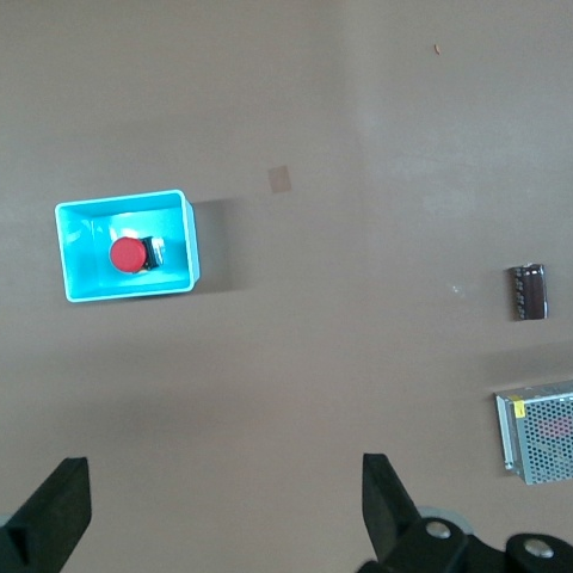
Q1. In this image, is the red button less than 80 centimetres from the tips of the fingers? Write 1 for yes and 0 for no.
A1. 1

